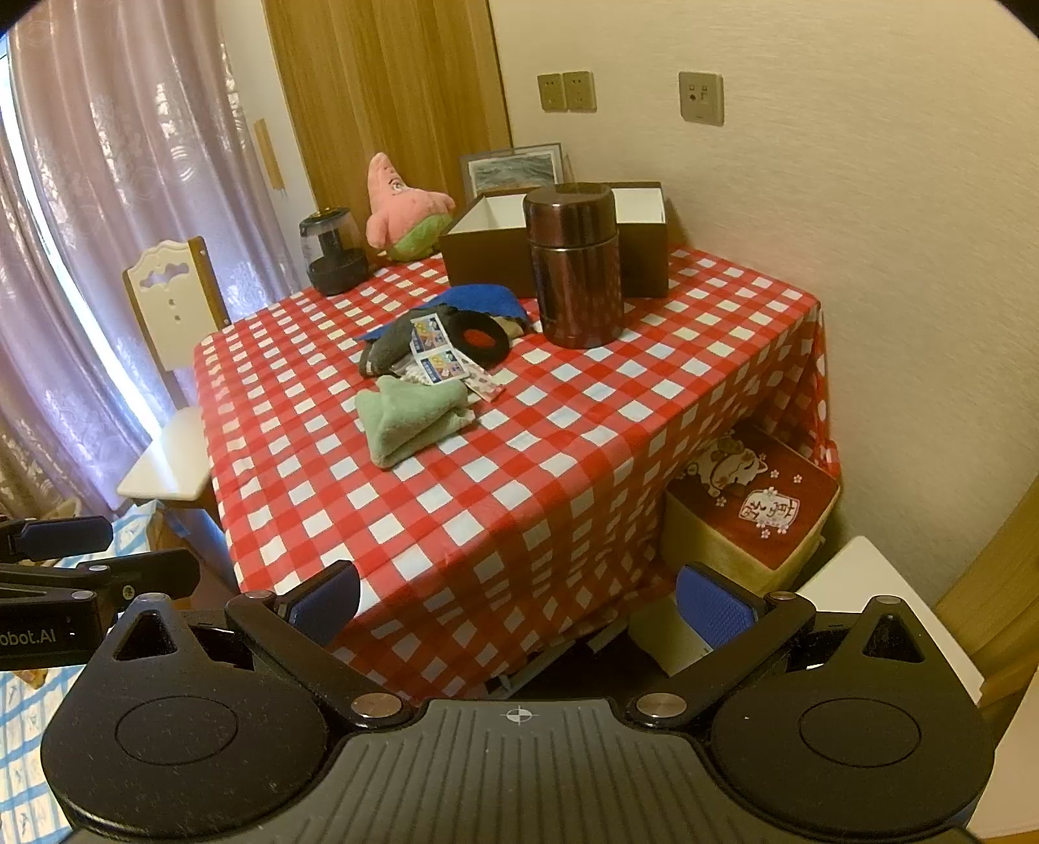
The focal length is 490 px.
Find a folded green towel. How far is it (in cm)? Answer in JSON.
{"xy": [410, 416], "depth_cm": 48.1}
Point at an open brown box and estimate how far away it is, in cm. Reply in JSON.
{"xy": [494, 244], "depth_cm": 67.4}
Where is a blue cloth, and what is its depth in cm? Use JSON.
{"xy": [481, 297], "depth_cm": 63.8}
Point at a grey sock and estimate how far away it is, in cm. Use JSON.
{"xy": [390, 345], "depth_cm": 60.0}
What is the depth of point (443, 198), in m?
0.950
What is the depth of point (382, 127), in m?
0.846
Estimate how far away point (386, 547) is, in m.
0.421
